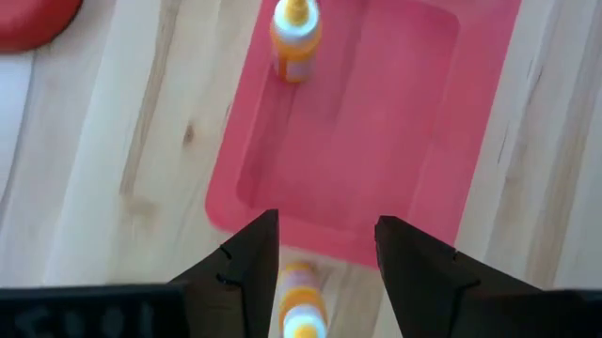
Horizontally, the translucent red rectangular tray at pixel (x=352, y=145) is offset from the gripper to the right.
